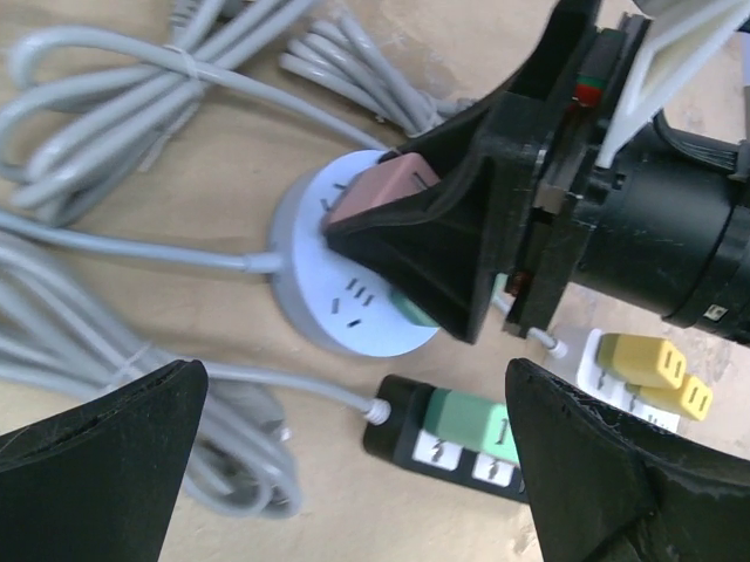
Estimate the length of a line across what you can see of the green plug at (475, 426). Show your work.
Real span: about 2.5 cm
Edges: (468, 448), (485, 399)
Apparent span = sqrt((485 - 468)^2 + (448 - 399)^2) = 52 px
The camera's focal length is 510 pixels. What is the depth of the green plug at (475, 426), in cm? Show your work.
Distance from the camera = focal length * real span / apparent span = 510 * 2.5 / 52 = 24.5 cm
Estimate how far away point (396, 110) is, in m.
0.280
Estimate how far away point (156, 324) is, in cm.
22.7
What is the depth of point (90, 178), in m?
0.199
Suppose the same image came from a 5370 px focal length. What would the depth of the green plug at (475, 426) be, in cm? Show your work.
Distance from the camera = focal length * real span / apparent span = 5370 * 2.5 / 52 = 258.2 cm
